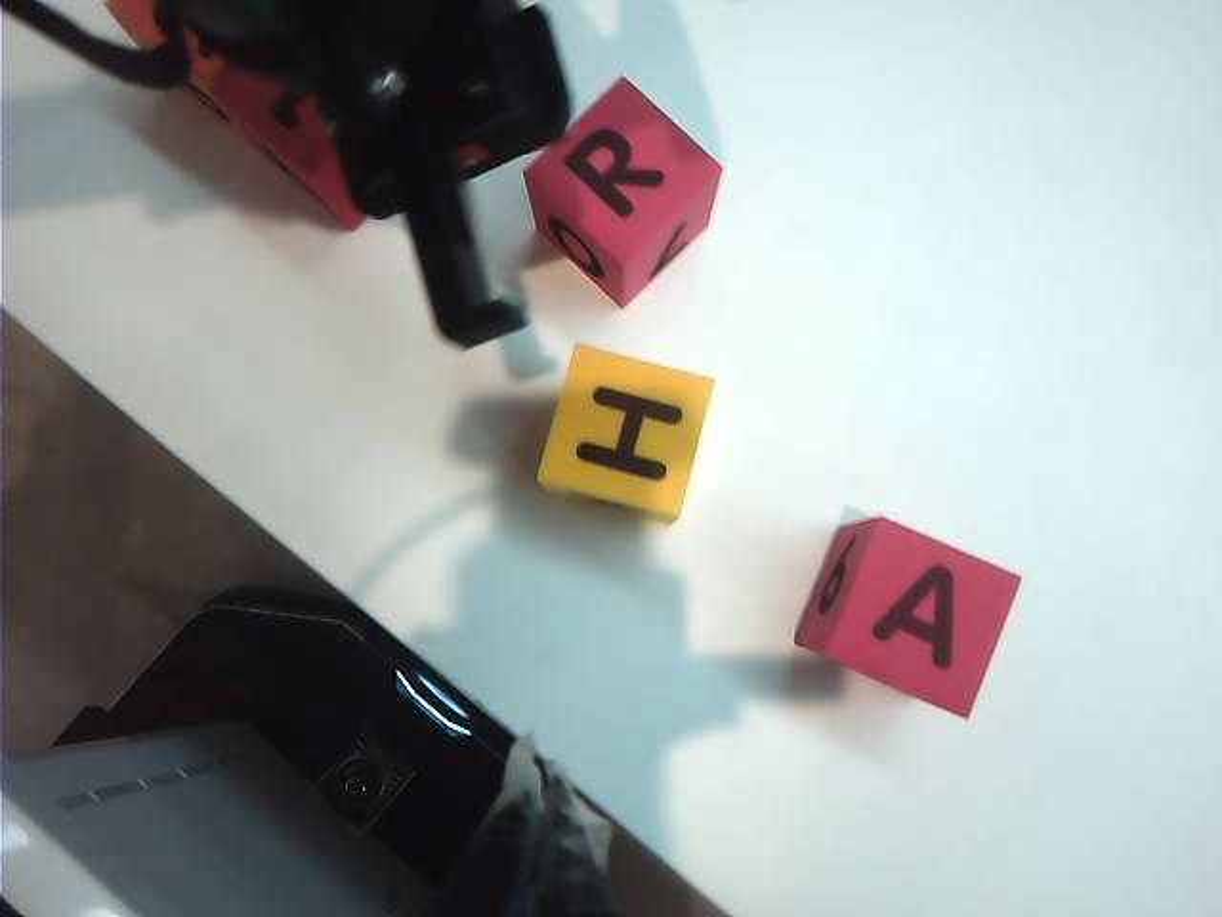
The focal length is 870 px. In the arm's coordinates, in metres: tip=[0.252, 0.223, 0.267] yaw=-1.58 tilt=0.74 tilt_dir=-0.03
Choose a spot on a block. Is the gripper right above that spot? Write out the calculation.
Block: pixel (905, 610)
Spot straight below the gripper: (593, 671)
Gap right in the image ≈ 0.103 m
Gap up in the image ≈ 0.025 m
Image right, in the arm's axes = (cos(yaw), sin(yaw)) = (cos(-1.58), sin(-1.58)) = (-0.009, -1.000)
Image up, in the arm's axes = (-sin(yaw), cos(yaw)) = (1.000, -0.009)
Move = gap right * image right + gap up * image up = 0.103 * (-0.009, -1.000) + 0.025 * (1.000, -0.009) = (0.024, -0.103) m
New position = tip + move = (0.252, 0.223) + (0.024, -0.103) = (0.276, 0.120) m
Distance to move = sqrt(0.024^2 + (-0.103)^2) = 0.106 m
Lined up (within 0.02 m)? 0.106 >= 0.02, so no
